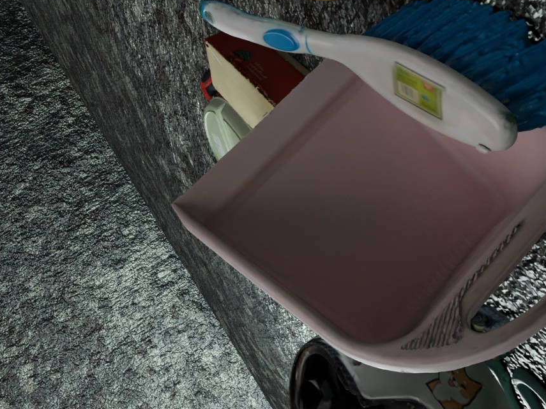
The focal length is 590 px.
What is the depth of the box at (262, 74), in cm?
68.6
